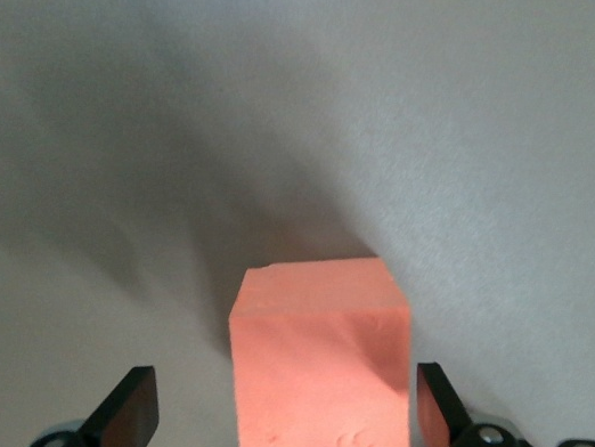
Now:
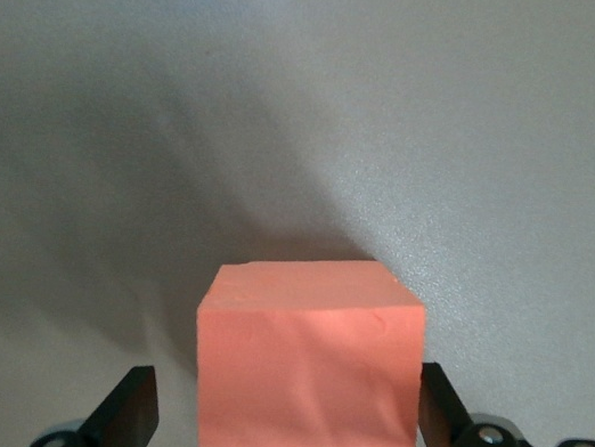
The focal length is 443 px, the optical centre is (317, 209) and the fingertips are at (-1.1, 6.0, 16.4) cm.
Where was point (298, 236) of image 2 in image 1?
[310, 233]
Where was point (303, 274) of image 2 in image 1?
[315, 274]
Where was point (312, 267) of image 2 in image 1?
[322, 268]
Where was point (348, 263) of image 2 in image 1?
[352, 262]
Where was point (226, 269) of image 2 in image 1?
[250, 274]
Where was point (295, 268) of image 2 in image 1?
[309, 267]
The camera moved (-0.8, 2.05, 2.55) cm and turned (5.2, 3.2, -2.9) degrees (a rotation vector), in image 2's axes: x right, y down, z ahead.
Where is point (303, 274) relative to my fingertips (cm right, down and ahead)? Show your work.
Same point in image 1: (315, 274)
Lens distortion: small
Corrected for the turn = (315, 274) rotated by (-5.2, -3.2, 2.9) degrees = (286, 315)
Disparity in y = 315 − 274 = 41 px
Pixels from centre = 315 − 209 = 106 px
Depth = (focal length × move down − pixels from centre × move ahead) ÷ disparity = (443 × 2.05 − 106 × 2.55) ÷ 41 = (908.15 − 270.3) ÷ 41 = 637.85 ÷ 41 = 15.6 cm
Right of the camera = (x − centre x) × depth ÷ focal length = (303 − 317) × 15.6 ÷ 443 = -0.5 cm
Down from the camera = (y − centre y) × depth ÷ focal length = (274 − 209) × 15.6 ÷ 443 = 2.3 cm
From the fingertips = (right, down, depth) − fingertips = (-0.5, 2.3, 15.6) − (-1.1, 6.0, 16.4) = (0.6, -3.7, -0.8) cm
If I closed now, would that point be between the fingertips? no
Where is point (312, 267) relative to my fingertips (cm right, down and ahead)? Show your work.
Same point in image 1: (322, 268)
Lens distortion: small
Corrected for the turn = (322, 268) rotated by (-5.2, -3.2, 2.9) degrees = (293, 309)
Disparity in y = 309 − 267 = 42 px
Pixels from centre = 309 − 209 = 100 px
Depth = (focal length × move down − pixels from centre × move ahead) ÷ disparity = (443 × 2.05 − 100 × 2.55) ÷ 42 = (908.15 − 255) ÷ 42 = 653.15 ÷ 42 = 15.6 cm
Right of the camera = (x − centre x) × depth ÷ focal length = (312 − 317) × 15.6 ÷ 443 = -0.2 cm
Down from the camera = (y − centre y) × depth ÷ focal length = (267 − 209) × 15.6 ÷ 443 = 2.0 cm
From the fingertips = (right, down, depth) − fingertips = (-0.2, 2.0, 15.6) − (-1.1, 6.0, 16.4) = (0.9, -4.0, -0.8) cm
If I closed now, would that point be between the fingertips? no
